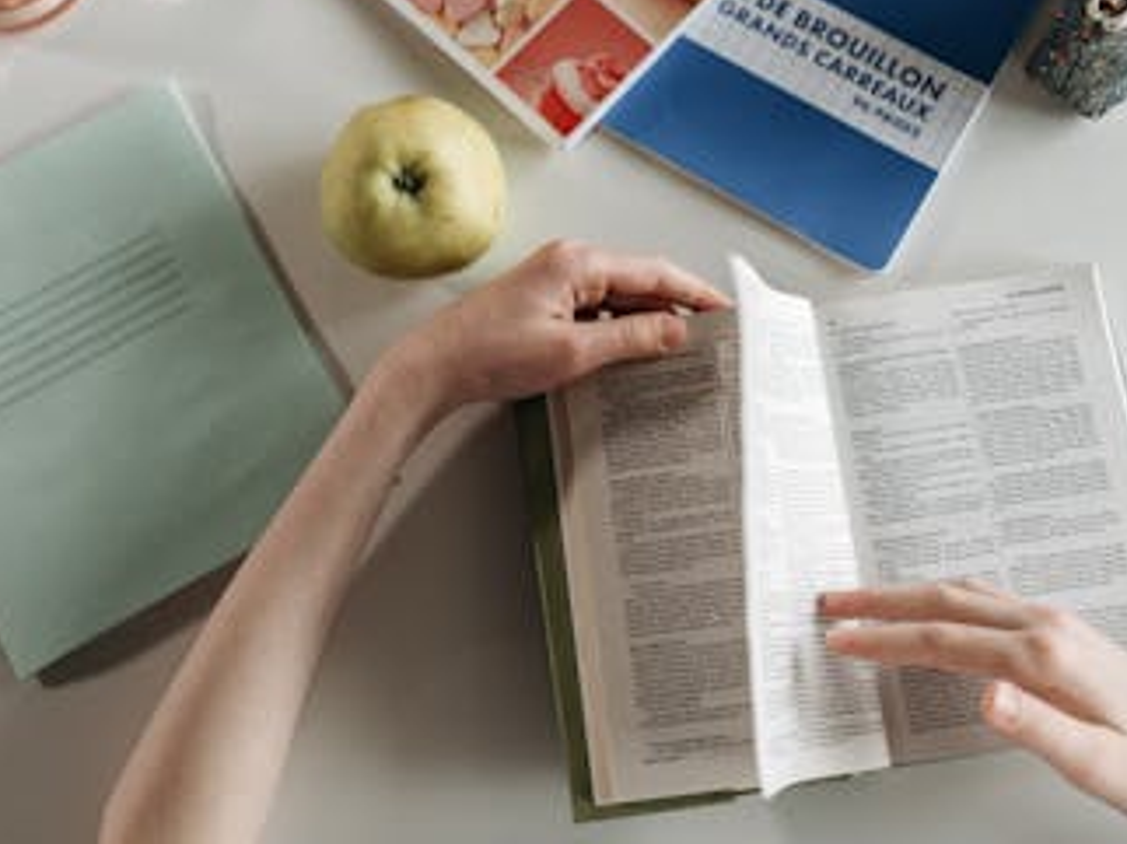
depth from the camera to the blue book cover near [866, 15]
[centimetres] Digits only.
93.7
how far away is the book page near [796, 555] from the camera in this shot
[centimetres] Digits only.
83.3
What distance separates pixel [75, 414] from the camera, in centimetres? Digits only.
88.5
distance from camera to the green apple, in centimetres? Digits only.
86.4
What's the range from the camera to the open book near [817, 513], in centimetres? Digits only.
85.2
